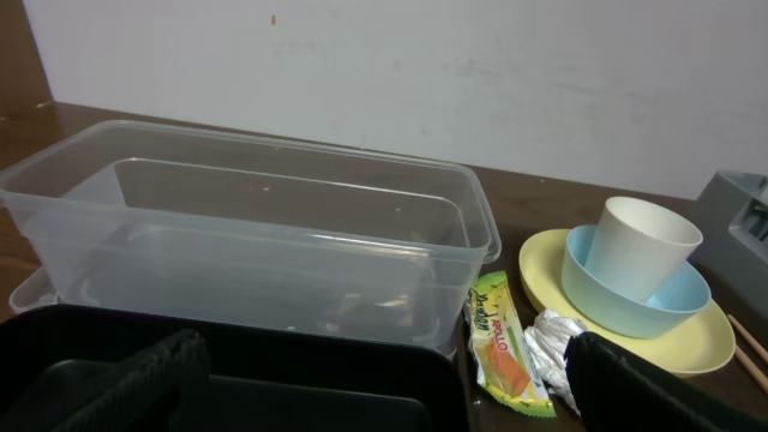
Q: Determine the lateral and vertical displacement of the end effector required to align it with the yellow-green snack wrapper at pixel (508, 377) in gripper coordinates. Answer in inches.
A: 3.4 in to the right, 6.0 in down.
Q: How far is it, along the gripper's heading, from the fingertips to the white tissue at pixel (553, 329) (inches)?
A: Roughly 6.0 in.
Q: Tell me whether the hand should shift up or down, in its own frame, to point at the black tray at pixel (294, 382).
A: Down.
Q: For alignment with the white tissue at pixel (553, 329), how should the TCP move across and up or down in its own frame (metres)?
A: 0.125 m to the right, 0.131 m down.
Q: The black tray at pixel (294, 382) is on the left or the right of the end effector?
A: Left.
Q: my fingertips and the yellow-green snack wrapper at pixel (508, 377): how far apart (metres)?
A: Roughly 0.216 m.
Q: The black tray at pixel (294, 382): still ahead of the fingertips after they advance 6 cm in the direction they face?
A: Yes.
